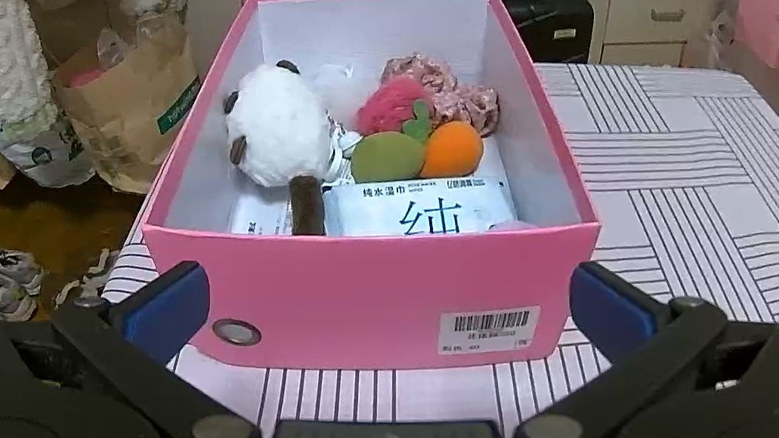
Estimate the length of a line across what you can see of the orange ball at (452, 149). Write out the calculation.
True span ≈ 4.2 cm
Opposite edges: (425, 149), (483, 149)
Span in pixels = 483 - 425 = 58 px
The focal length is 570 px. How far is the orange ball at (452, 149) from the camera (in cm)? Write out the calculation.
Distance = focal length * true span / span in pixels = 570 * 4.2 / 58 = 41.3 cm
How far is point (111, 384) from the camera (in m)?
0.069
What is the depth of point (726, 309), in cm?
30.4
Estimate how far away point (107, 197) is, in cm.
134.8
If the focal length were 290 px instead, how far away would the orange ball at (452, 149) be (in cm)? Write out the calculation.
Distance = focal length * true span / span in pixels = 290 * 4.2 / 58 = 21.0 cm
